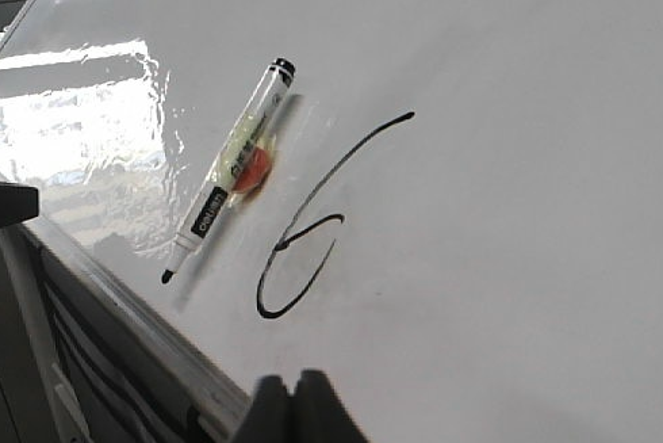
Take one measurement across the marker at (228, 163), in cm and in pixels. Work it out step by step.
Actual span ≈ 13.8 cm
Opposite edges: (163, 282), (286, 61)
Apparent span = √((286 − 163)² + (282 − 61)²) = 253 px
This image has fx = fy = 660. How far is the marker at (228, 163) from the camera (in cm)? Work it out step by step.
Distance = focal length × actual span ÷ apparent span = 660 × 13.8 ÷ 253 = 36.0 cm
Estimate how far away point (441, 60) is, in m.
0.321
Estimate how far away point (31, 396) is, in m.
1.160
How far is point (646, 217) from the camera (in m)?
0.223
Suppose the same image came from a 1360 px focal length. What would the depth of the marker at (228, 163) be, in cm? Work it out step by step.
Distance = focal length × actual span ÷ apparent span = 1360 × 13.8 ÷ 253 = 74.2 cm
